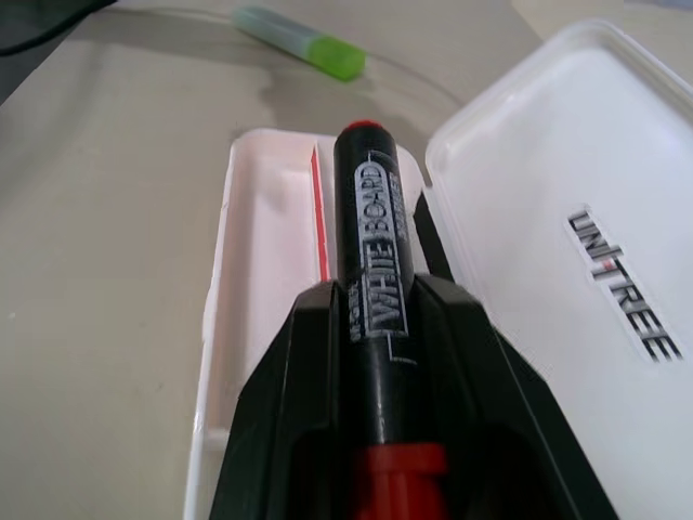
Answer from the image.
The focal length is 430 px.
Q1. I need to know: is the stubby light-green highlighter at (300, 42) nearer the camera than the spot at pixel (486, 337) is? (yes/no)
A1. no

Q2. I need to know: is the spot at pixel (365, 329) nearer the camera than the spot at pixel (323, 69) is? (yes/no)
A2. yes

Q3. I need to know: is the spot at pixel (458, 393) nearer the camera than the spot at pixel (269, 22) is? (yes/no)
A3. yes

